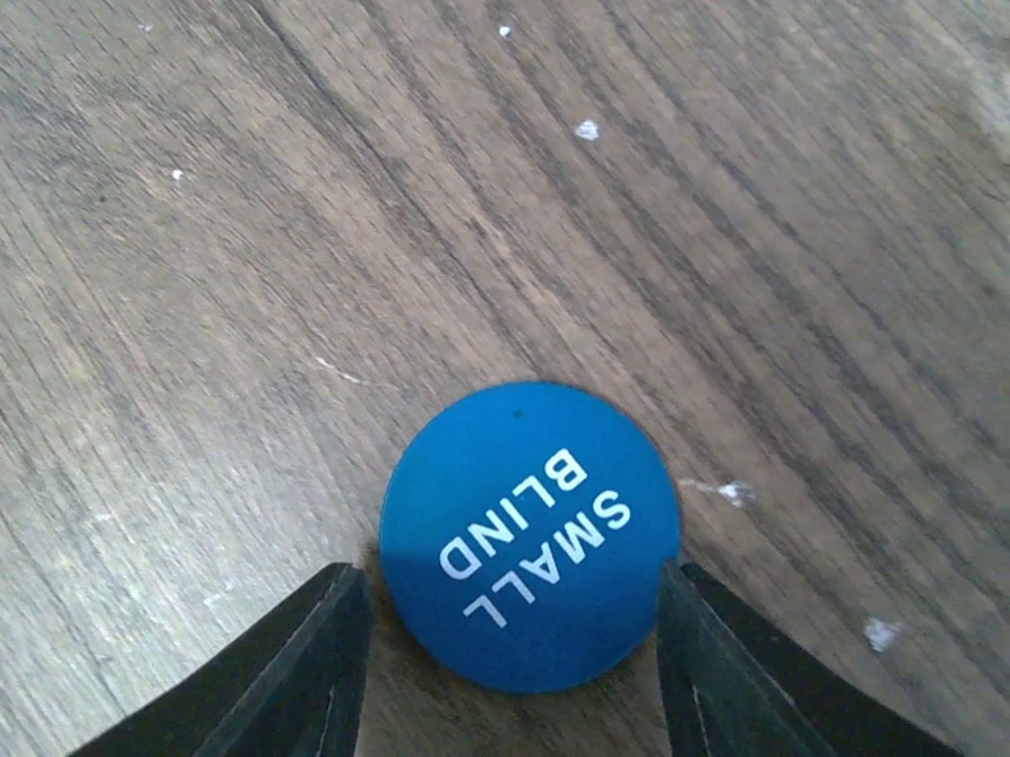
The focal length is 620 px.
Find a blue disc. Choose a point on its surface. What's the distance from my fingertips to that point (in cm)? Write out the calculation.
Where the fingertips would meet: at (512, 600), depth ≈ 9.5 cm
Blue disc: at (531, 529), depth ≈ 9.3 cm
Ahead = object depth - fingertip depth = 9.3 - 9.5 = -0.2 cm
Right of the fingertips ≈ 0.3 cm
Down from the fingertips ≈ -1.2 cm
Distance = sqrt(ahead^2 + right^2 + down^2) = sqrt((-0.2)^2 + 0.3^2 + (-1.2)^2) = 1.3 cm
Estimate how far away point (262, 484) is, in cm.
10.2
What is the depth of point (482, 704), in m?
0.098
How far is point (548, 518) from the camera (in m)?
0.094
